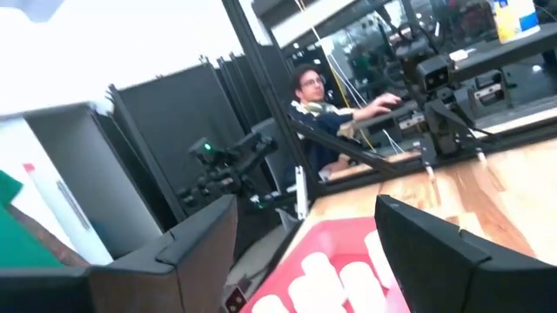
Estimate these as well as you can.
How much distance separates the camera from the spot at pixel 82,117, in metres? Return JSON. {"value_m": 2.68}
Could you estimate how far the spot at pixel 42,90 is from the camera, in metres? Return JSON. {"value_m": 2.44}
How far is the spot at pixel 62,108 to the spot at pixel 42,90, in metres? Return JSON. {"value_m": 0.19}
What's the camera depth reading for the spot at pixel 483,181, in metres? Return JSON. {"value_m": 0.53}
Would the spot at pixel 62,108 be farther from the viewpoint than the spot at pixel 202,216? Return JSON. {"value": true}
